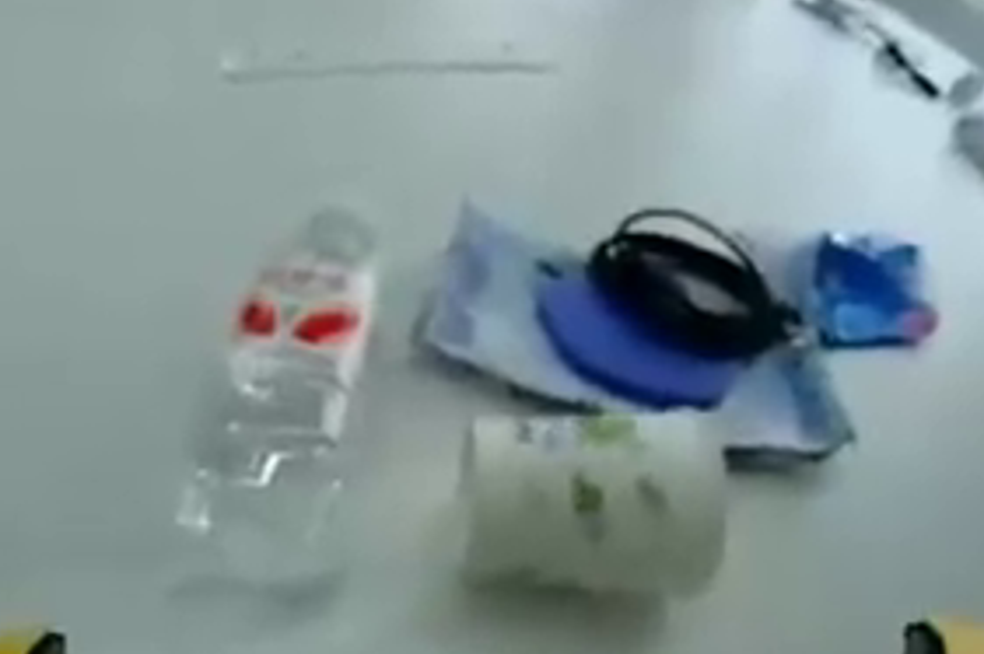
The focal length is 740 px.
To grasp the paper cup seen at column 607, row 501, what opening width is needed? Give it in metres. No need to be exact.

0.06

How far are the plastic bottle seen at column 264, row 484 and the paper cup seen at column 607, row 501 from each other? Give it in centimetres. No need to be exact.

11

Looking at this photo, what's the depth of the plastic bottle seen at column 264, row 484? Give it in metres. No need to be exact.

0.22

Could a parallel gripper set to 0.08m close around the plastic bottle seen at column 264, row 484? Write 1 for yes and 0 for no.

1

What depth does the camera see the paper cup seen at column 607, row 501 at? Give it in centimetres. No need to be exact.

23

